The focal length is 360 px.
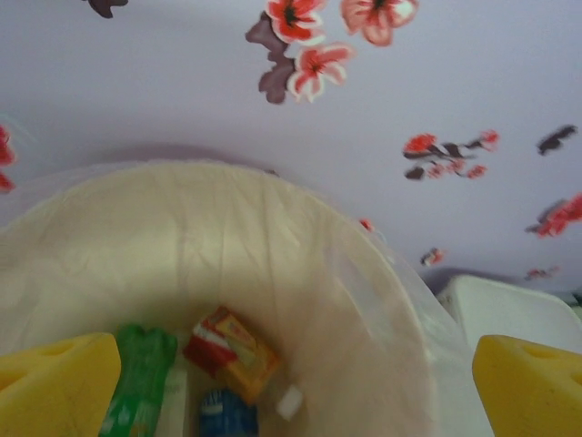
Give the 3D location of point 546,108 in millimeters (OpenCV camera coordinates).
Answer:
(262, -112, 362)

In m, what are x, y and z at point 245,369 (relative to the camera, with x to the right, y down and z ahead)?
(-0.046, 0.152, 0.360)

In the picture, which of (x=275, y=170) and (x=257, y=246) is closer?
(x=257, y=246)

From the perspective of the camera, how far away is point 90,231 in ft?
0.827

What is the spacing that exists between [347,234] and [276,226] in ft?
0.216

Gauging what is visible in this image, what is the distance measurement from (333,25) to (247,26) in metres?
0.065

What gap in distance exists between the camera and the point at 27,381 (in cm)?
6.5

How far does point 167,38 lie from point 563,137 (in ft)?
1.382

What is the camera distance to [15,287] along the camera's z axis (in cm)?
20.9

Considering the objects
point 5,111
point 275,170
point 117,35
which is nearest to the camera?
point 117,35

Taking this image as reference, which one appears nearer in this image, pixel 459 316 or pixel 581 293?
pixel 459 316

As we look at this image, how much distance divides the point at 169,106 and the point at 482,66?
0.906 feet

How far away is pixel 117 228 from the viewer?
0.270 meters

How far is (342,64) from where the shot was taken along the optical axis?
296 mm

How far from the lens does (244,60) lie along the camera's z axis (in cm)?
28.1

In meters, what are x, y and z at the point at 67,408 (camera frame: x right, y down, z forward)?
(-0.047, 0.040, 0.074)

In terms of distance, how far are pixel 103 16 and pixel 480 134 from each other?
14.15 inches

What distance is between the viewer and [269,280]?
1.146ft

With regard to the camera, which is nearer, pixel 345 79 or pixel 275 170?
pixel 345 79

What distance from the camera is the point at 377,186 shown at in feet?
1.357

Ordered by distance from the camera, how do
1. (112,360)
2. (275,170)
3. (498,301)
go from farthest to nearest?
1. (498,301)
2. (275,170)
3. (112,360)

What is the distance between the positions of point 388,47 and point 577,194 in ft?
1.254

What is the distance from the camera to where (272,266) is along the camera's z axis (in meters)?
0.336
